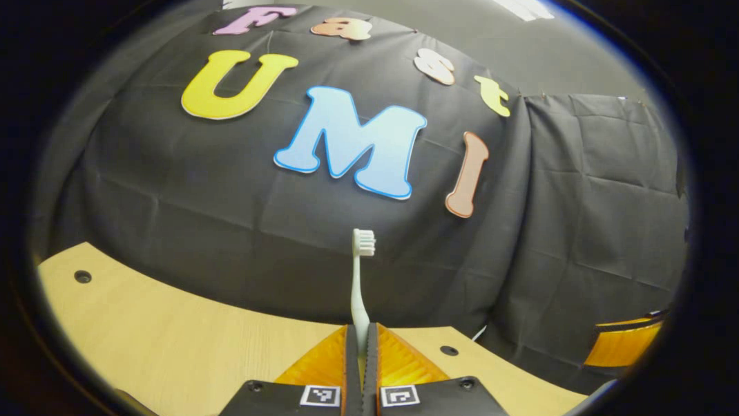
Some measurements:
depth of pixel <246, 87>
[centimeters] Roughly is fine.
Roughly 52 cm from the viewpoint.
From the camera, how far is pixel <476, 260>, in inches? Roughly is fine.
It's about 31 in away.
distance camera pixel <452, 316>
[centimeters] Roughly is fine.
Close to 76 cm.
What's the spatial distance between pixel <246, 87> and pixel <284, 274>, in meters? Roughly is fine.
Close to 0.67 m.
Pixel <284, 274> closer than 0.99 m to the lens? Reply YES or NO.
YES
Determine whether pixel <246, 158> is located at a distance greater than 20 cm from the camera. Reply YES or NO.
YES
